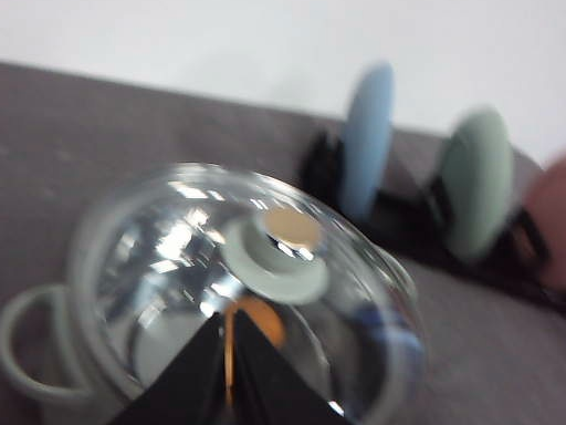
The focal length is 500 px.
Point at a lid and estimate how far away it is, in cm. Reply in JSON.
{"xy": [188, 240], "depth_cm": 42.3}
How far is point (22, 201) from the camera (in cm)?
51.8
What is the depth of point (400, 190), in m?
0.812
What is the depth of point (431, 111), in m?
1.006
